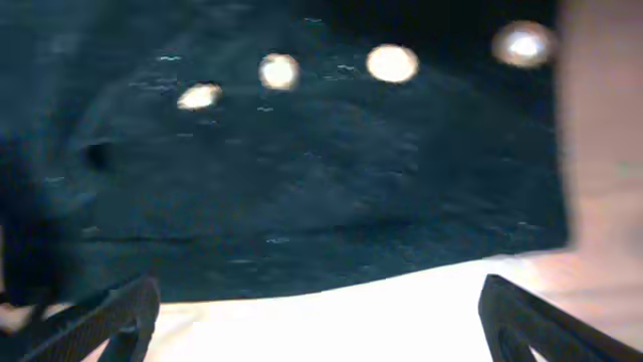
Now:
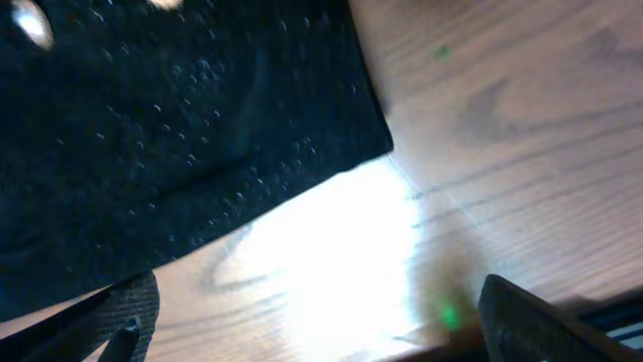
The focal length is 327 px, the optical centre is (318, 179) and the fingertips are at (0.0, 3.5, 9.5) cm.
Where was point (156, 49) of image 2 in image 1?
[364, 108]
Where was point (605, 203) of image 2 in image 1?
out of view
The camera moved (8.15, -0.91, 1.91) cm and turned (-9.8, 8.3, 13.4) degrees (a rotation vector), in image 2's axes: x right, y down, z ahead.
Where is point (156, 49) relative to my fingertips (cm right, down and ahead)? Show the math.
Same point in image 1: (364, 108)
Lens distortion: small
Without the rotation = (364, 108) rotated by (9.8, -8.3, -13.4) degrees = (293, 44)
Disparity in x = 293 - 156 = 137 px
Pixels from centre = 293 - 318 = -25 px
Depth = (focal length * move right - pixels from centre * move ahead) / disparity = (327 * 8.15 - (-25) * 1.91) / 137 = (2665.05 - (-47.75)) / 137 = 2712.8 / 137 = 19.8 cm
Right of the camera ~ -9.9 cm
Down from the camera ~ -8.0 cm
Offset = (right, down, depth) - fingertips = (-9.9, -8.0, 19.8) - (0.0, 3.5, 9.5) = (-9.9, -11.5, 10.3) cm
If I closed now, would that point be between the fingertips? no
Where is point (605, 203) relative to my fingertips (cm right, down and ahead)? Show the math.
Same point in image 1: out of view, so can't triangulate
Estimated depth ~ 22.0 cm
Right of the camera ~ 19.6 cm
Down from the camera ~ 1.6 cm
Offset = (right, down, depth) - fingertips = (19.6, 1.6, 22.0) - (0.0, 3.5, 9.5) = (19.6, -1.9, 12.5) cm
If I closed now, would that point be between the fingertips? no
